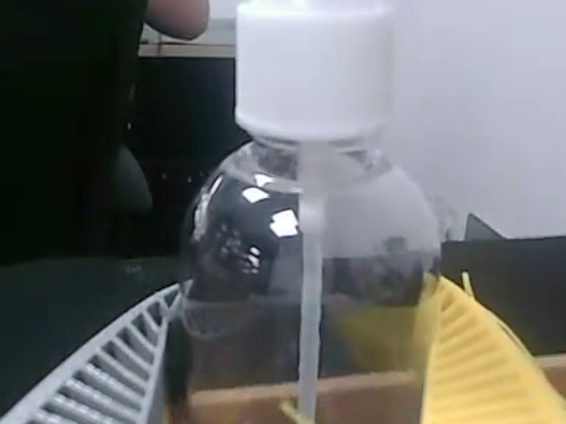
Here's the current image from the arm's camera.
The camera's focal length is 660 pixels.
Prompt: closer to camera: point (x=355, y=318) or point (x=416, y=12)?
A. point (x=355, y=318)
B. point (x=416, y=12)
Response: A. point (x=355, y=318)

Prompt: Depth order question: does point (x=470, y=92) come after point (x=123, y=392) going away from the camera?
A. Yes
B. No
Response: A. Yes

Prompt: Find the distance between point (x=123, y=392) and point (x=508, y=73).
A. 40 cm
B. 124 cm
C. 85 cm
D. 58 cm
Response: B. 124 cm

Prompt: How far into the scene is point (x=511, y=101), counting from the camera?
A. 122 cm
B. 86 cm
Response: A. 122 cm

Prompt: Does point (x=274, y=392) fall at a range of less than 4 cm from the camera?
A. No
B. Yes
Response: A. No

